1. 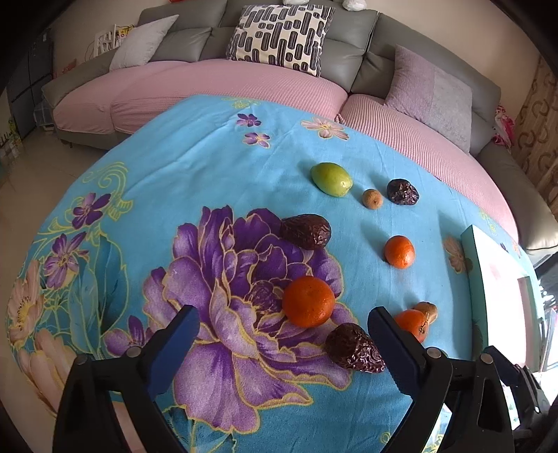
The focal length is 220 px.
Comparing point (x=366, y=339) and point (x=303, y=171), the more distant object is point (x=303, y=171).
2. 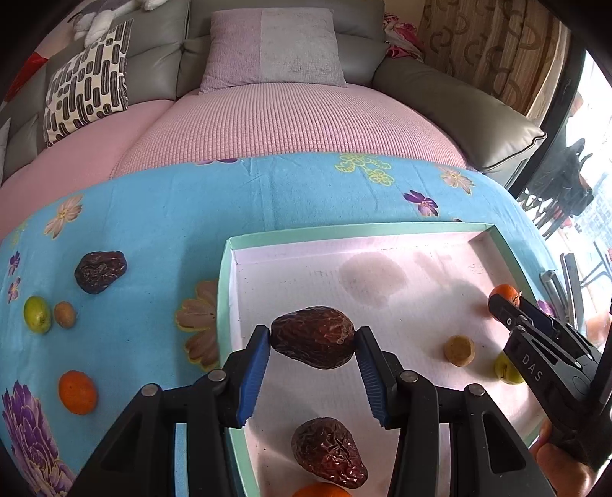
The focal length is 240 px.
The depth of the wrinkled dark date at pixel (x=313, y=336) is 11 cm.
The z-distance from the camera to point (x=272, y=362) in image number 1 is 14 cm.
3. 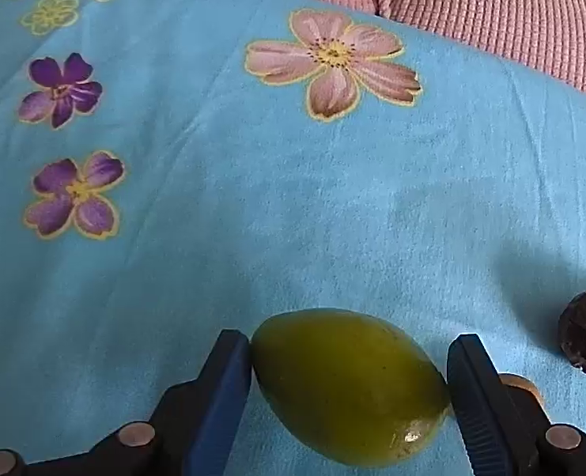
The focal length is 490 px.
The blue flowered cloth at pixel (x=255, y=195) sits 19 cm from the camera.
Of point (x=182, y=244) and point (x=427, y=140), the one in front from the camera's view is point (x=182, y=244).
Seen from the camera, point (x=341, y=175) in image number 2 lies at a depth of 26 cm.
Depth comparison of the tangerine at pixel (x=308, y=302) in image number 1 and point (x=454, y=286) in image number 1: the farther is point (x=454, y=286) in image number 1.
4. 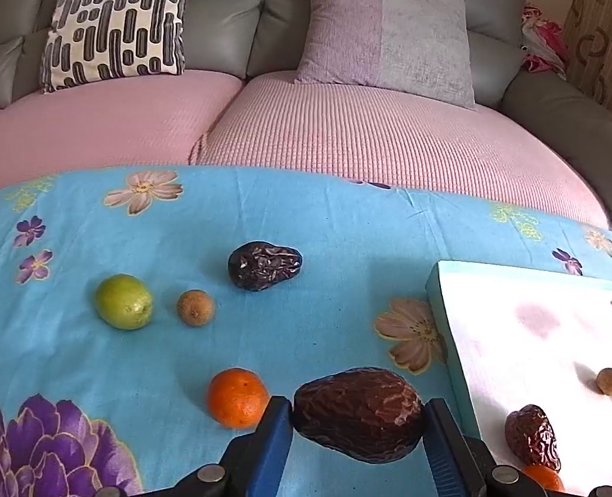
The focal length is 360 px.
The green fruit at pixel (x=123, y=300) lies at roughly 22 cm from the camera.
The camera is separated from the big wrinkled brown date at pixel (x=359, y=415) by 10 cm.
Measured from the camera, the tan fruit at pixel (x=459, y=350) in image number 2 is 14 cm away.
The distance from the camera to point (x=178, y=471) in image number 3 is 7 cm.
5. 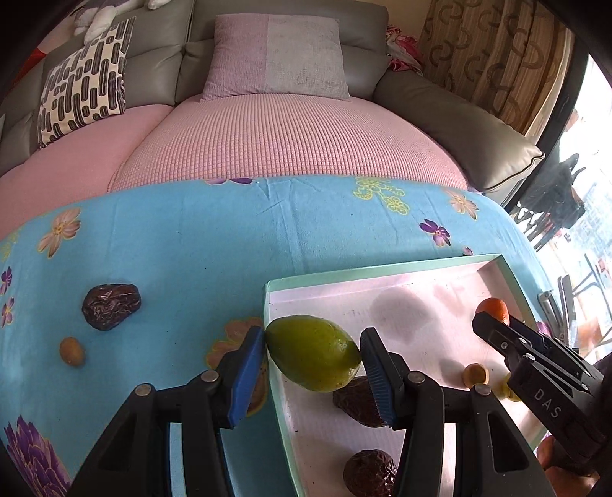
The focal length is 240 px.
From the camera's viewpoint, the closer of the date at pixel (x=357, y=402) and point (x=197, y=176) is the date at pixel (x=357, y=402).
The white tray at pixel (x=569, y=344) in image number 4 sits 25 cm from the camera.
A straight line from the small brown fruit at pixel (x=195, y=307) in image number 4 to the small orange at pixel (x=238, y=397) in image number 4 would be 8 cm long.
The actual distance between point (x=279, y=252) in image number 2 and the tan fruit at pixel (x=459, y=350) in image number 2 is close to 16 cm.
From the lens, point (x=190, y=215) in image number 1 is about 18 cm away.
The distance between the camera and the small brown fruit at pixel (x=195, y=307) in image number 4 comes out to 24 cm.
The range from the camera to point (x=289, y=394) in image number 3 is 11 cm.
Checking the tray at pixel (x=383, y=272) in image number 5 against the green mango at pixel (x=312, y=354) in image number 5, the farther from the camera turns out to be the tray.
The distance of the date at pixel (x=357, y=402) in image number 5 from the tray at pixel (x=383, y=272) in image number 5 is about 10 cm.
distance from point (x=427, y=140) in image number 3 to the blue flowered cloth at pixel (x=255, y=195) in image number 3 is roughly 9 cm
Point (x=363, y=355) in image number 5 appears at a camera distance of 11 cm.
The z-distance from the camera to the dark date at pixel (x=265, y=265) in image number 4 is 26 cm.
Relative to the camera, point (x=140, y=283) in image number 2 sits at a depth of 16 cm.
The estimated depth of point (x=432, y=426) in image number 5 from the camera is 5 cm.
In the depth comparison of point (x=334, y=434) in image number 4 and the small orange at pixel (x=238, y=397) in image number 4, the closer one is point (x=334, y=434) in image number 4.
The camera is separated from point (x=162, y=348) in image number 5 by 14 cm.
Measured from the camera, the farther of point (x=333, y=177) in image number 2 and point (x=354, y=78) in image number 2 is point (x=354, y=78) in image number 2.
